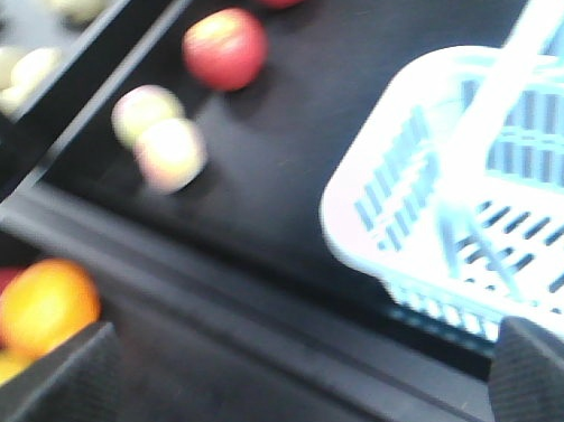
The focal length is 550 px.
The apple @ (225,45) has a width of 11 cm.
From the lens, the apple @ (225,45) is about 68 cm away.
